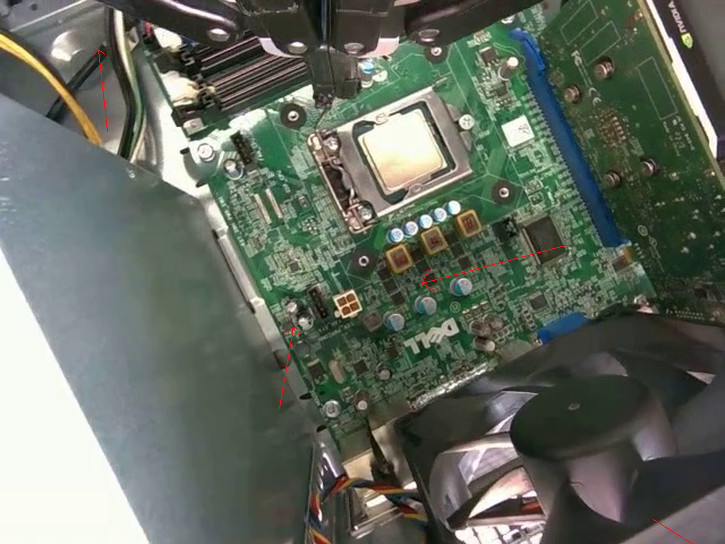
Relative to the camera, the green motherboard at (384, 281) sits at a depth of 21.2cm.
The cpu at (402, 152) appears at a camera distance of 20.8cm.
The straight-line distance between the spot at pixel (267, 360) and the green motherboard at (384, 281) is 6.4cm.
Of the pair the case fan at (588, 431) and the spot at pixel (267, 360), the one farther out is the spot at pixel (267, 360).
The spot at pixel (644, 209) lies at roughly 18.5cm from the camera.
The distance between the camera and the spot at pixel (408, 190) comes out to 20.8cm.
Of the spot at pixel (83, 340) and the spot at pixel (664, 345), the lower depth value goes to the spot at pixel (83, 340).
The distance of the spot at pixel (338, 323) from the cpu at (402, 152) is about 8.5cm.
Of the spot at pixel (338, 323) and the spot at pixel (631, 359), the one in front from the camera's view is the spot at pixel (631, 359).
